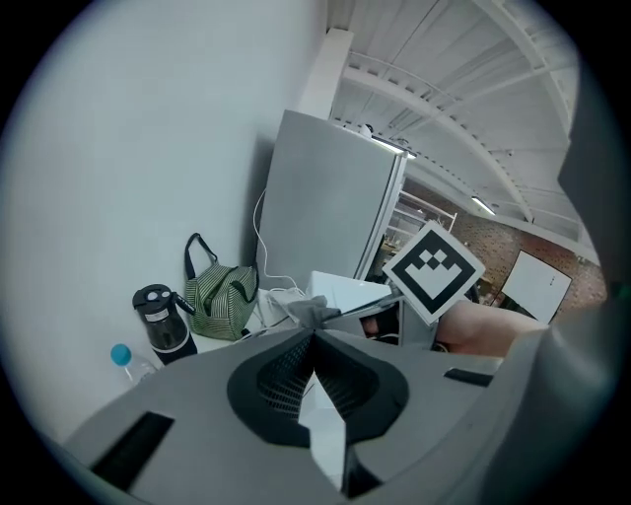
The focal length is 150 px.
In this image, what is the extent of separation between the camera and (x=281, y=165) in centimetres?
52.4

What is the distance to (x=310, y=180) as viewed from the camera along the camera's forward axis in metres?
0.56

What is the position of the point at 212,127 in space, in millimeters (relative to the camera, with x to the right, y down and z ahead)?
(-273, -321, 280)

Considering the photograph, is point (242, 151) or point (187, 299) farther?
point (242, 151)

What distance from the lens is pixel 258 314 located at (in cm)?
47.5

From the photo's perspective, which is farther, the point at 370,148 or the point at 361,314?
the point at 370,148

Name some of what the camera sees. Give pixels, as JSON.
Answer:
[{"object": "cloth", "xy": [306, 310]}]

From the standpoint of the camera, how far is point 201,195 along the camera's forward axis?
339 millimetres

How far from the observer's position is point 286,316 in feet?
1.57

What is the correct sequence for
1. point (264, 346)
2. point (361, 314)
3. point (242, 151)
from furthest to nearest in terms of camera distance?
point (242, 151) > point (361, 314) > point (264, 346)

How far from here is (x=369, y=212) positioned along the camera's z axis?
24.14 inches

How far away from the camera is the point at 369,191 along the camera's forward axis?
23.17 inches

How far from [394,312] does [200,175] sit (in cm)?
49.5

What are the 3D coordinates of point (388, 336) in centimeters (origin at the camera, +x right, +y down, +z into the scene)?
(7.2, 8.7, 12.5)

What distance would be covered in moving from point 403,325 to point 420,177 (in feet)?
13.88

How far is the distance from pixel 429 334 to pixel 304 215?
0.55 metres

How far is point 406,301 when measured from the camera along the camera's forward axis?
4.45 inches

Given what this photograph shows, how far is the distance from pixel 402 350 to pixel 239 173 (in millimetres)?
642
